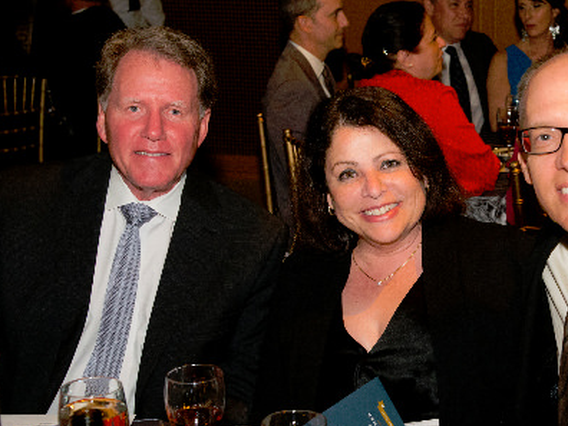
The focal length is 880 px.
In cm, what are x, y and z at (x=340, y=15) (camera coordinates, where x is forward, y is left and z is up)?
(552, -36, 123)

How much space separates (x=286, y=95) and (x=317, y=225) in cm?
277

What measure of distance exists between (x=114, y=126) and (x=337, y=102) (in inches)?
23.9

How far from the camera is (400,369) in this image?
2095mm

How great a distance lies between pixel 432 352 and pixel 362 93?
67 cm

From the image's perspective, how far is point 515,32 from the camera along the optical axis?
774 centimetres

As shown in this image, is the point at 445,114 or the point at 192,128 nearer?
the point at 192,128

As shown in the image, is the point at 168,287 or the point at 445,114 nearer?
the point at 168,287

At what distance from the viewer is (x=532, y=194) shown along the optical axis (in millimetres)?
3540

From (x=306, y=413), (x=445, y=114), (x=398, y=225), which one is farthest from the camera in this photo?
(x=445, y=114)

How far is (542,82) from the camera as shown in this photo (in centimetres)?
179

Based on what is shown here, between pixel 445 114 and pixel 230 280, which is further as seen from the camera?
pixel 445 114

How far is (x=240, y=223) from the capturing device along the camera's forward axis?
7.79 ft

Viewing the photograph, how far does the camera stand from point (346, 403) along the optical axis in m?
1.48

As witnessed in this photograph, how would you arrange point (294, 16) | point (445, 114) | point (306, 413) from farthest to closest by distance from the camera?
point (294, 16)
point (445, 114)
point (306, 413)

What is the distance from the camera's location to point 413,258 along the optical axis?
224cm

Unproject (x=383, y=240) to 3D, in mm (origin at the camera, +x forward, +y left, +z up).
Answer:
(2148, -245, -67)

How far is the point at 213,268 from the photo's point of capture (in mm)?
2298

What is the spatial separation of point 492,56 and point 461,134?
116 inches

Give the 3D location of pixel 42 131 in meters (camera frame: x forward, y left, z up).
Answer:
(5.78, 1.53, 0.51)

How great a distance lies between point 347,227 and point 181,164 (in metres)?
0.48

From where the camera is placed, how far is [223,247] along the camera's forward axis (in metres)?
2.32

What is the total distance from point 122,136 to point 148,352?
1.88 ft
